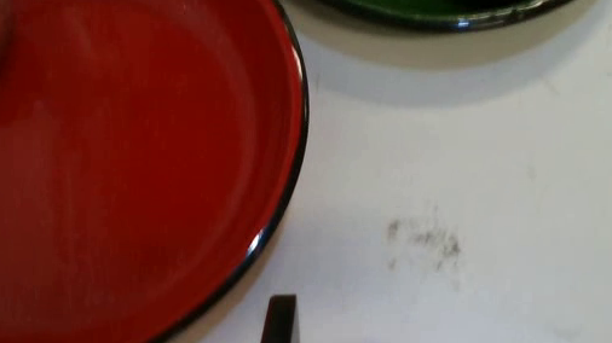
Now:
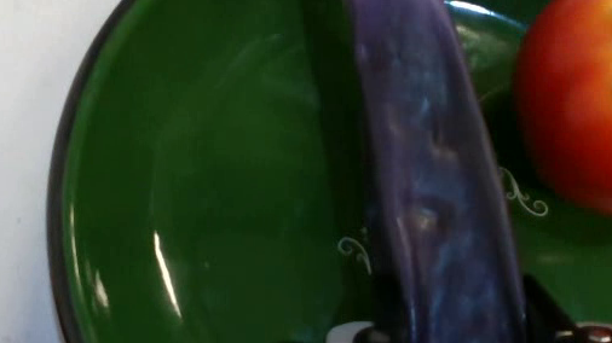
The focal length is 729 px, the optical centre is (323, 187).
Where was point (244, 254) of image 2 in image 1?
out of view
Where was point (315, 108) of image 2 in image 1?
out of view
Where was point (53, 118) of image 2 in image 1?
out of view
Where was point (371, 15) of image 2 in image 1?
out of view
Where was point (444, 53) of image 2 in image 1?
out of view
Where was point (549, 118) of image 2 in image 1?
out of view
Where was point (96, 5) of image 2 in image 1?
out of view
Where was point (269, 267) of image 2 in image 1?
out of view
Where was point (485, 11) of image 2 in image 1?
out of view
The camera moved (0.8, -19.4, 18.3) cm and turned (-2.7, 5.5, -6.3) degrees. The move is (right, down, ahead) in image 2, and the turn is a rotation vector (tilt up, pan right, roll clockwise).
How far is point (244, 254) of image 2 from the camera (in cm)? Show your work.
Match in image 1: out of view, so can't triangulate
Depth by eye: about 22.6 cm
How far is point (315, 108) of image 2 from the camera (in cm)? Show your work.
Match in image 1: out of view, so can't triangulate
Depth by eye: about 24.3 cm
